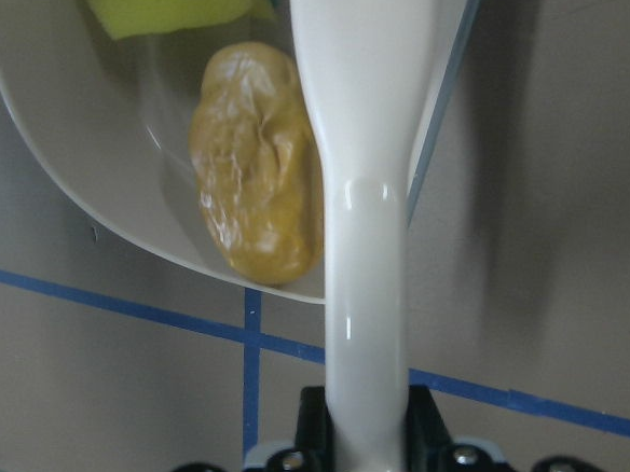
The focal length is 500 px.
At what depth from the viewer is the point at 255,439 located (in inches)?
12.17

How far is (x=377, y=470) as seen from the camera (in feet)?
0.466

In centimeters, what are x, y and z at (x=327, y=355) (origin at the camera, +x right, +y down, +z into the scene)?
(0.4, 3.4, 14.1)

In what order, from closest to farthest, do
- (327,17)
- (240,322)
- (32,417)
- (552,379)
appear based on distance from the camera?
1. (327,17)
2. (552,379)
3. (240,322)
4. (32,417)

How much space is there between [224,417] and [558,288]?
20.9cm

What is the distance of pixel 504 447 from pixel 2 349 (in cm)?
33.9

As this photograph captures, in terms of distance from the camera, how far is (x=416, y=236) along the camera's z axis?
231 millimetres

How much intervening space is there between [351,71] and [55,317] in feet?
0.942

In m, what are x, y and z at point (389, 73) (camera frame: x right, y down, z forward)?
(0.020, -0.043, 0.133)

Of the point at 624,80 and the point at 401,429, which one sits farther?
the point at 624,80

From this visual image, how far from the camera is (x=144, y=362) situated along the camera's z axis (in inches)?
12.69

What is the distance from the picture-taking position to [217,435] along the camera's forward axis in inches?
12.55

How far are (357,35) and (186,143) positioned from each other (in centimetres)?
14.0

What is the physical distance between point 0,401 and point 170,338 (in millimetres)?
178

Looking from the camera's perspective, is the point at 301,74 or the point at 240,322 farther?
the point at 240,322

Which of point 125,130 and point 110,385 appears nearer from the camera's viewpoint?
point 125,130

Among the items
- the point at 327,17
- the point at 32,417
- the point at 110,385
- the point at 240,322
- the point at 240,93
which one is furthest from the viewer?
the point at 32,417

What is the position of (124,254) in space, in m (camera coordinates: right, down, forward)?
(-0.112, 0.011, 0.297)

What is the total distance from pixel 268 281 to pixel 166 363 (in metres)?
0.148

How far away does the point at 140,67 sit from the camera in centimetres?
24.4

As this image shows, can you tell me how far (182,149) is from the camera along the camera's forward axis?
251mm

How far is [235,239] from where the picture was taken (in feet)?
0.639

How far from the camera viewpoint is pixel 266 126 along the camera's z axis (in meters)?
0.182
